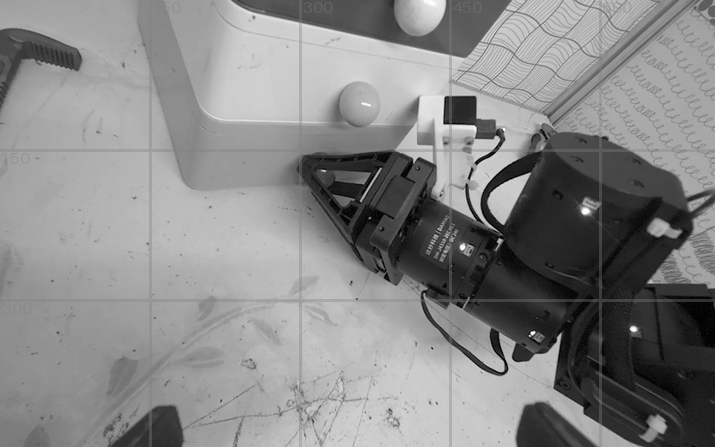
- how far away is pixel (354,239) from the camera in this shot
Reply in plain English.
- 243 mm.
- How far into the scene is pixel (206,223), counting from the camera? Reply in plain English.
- Maybe 269 mm.
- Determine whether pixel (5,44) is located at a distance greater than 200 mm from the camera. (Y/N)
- Y.
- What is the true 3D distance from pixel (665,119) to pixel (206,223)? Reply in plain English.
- They're about 802 mm apart.
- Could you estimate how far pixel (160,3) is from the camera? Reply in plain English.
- That's 265 mm.
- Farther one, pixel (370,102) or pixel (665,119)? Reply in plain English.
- I think pixel (665,119).
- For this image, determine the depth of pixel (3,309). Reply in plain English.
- 187 mm.
